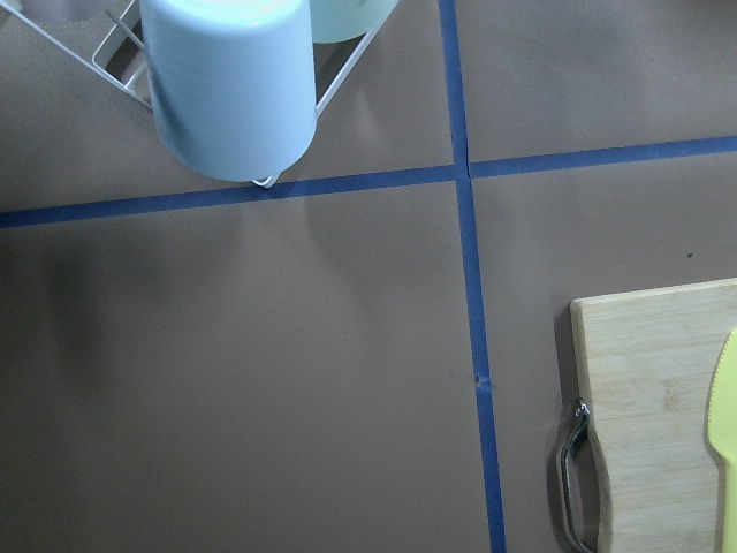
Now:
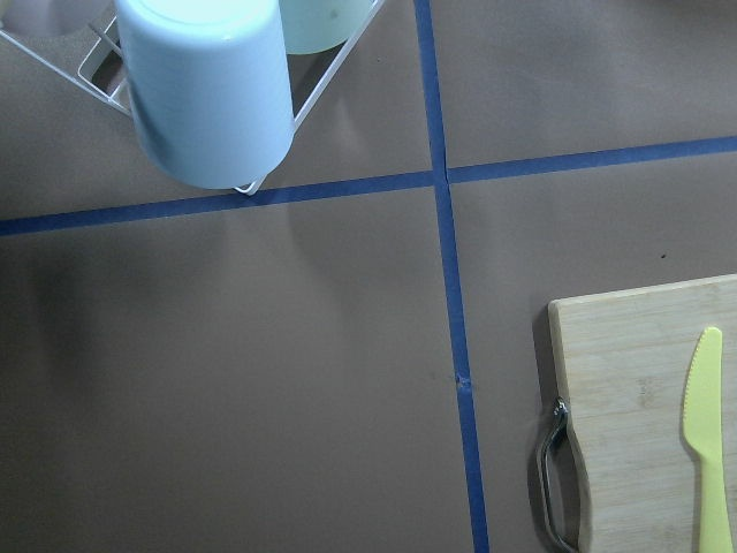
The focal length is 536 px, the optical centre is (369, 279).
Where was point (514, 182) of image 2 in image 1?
[538, 177]
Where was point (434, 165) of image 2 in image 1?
[456, 159]
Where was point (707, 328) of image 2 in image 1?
[734, 330]
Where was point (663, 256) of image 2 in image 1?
[690, 255]
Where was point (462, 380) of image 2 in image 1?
[481, 380]
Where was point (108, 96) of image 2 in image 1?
[123, 84]
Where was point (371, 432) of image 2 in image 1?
[388, 431]
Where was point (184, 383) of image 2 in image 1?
[198, 379]
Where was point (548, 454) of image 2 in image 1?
[568, 456]
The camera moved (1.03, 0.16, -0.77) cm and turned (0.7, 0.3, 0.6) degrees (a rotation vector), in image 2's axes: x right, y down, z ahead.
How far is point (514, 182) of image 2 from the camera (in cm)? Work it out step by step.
Same point in image 1: (538, 177)
Lens distortion: small
With the camera's turn undone = (538, 177) rotated by (-0.7, -0.3, -0.6) degrees = (534, 182)
Parallax in x = 534 - 514 = 20 px
Pixels from centre = 534 - 369 = 165 px
Depth = (focal length * move right - pixels from centre * move ahead) / parallax = (536 * 1.03 - 165 * (-0.77)) / 20 = (552.08 - (-127.05)) / 20 = 679.13 / 20 = 34.0 cm
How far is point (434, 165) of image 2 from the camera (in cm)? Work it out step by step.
Same point in image 1: (456, 159)
Lens distortion: small
With the camera's turn undone = (456, 159) rotated by (-0.7, -0.3, -0.6) degrees = (452, 165)
Parallax in x = 452 - 434 = 18 px
Pixels from centre = 452 - 369 = 83 px
Depth = (focal length * move right - pixels from centre * move ahead) / parallax = (536 * 1.03 - 83 * (-0.77)) / 18 = (552.08 - (-63.91)) / 18 = 615.99 / 18 = 34.2 cm
